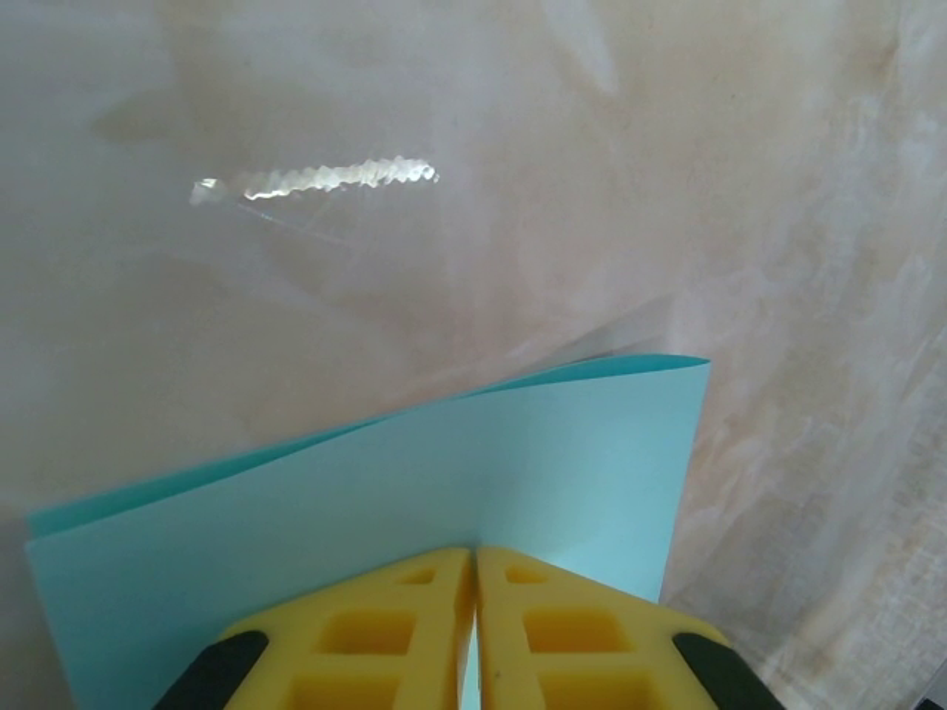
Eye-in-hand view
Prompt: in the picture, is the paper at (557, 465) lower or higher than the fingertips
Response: Higher.

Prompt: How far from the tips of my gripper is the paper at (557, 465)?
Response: Approx. 0.023 m.

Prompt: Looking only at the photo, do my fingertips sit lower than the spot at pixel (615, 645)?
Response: No.

